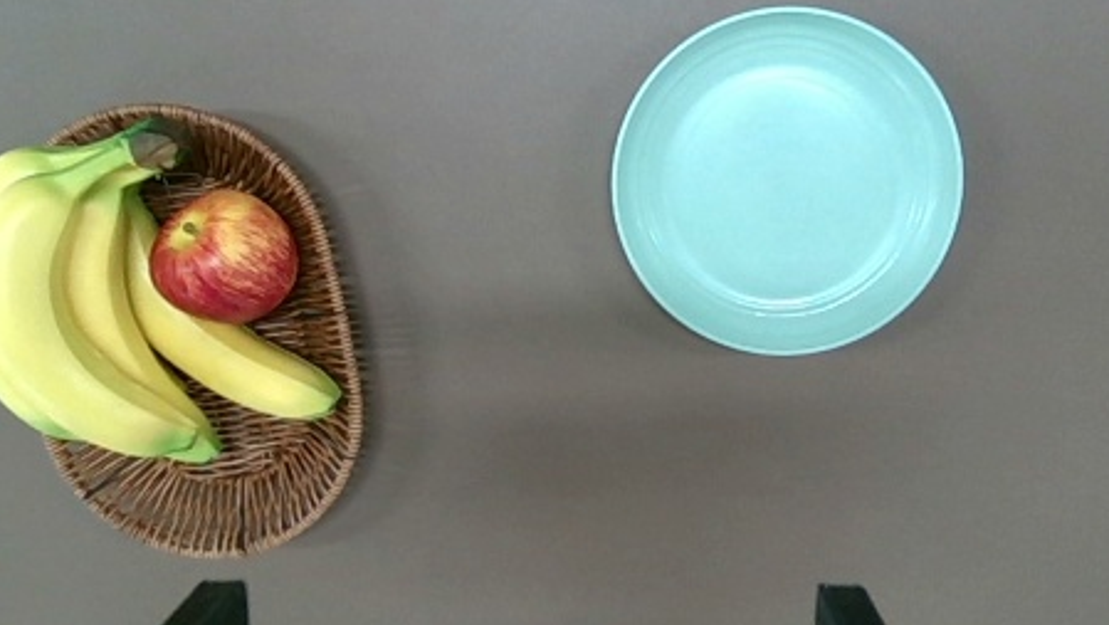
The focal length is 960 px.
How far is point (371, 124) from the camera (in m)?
0.572
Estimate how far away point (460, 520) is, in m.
0.609
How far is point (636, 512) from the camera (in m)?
0.601
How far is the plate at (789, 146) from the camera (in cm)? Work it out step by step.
True span ≈ 19.5 cm
Opposite edges: (613, 181), (962, 181)
Span in the image = 962 - 613 = 349 px
Distance from the camera = focal length × true span / span in the image = 960 × 19.5 / 349 = 53.6 cm
